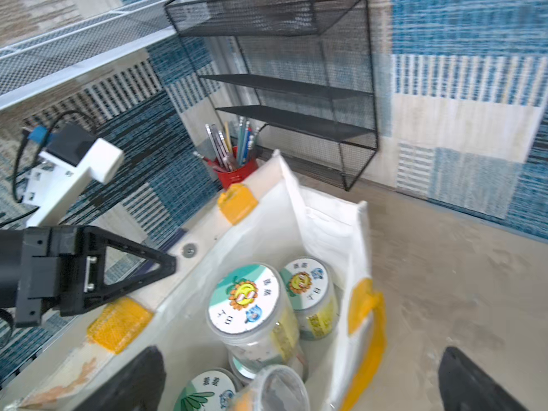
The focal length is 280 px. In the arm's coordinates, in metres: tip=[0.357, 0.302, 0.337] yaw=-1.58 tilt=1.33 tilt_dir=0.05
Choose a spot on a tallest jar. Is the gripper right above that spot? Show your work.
Tallest jar: at (243, 302)
Where the gripper would land: below the image
Error right in the image ~ -0.094 m
Error up in the image ~ 0.121 m
Image right, in the arm's axes = (cos(yaw), sin(yaw)) = (cos(-1.58), sin(-1.58)) = (-0.009, -1.000)
Image up, in the arm's axes = (-sin(yaw), cos(yaw)) = (1.000, -0.009)
Move = error right * image right + error up * image up = -0.094 * (-0.009, -1.000) + 0.121 * (1.000, -0.009) = (0.122, 0.093) m
New position = tip + move = (0.357, 0.302) + (0.122, 0.093) = (0.479, 0.395) m
Distance to move = sqrt(0.122**2 + 0.093**2) = 0.153 m
Lined up (within 0.02 m)? 0.153 >= 0.02, so no
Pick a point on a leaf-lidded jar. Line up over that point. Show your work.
Leaf-lidded jar: at (200, 409)
Where the gripper would land: below the image
Error right in the image ~ -0.166 m
Error up in the image ~ 0.059 m
Image right, in the arm's axes = (cos(yaw), sin(yaw)) = (cos(-1.58), sin(-1.58)) = (-0.009, -1.000)
Image up, in the arm's axes = (-sin(yaw), cos(yaw)) = (1.000, -0.009)
Move = error right * image right + error up * image up = -0.166 * (-0.009, -1.000) + 0.059 * (1.000, -0.009) = (0.060, 0.165) m
New position = tip + move = (0.357, 0.302) + (0.060, 0.165) = (0.417, 0.467) m
Distance to move = sqrt(0.060**2 + 0.165**2) = 0.176 m
Lined up before moving (within 0.02 m)? 0.176 >= 0.02, so no
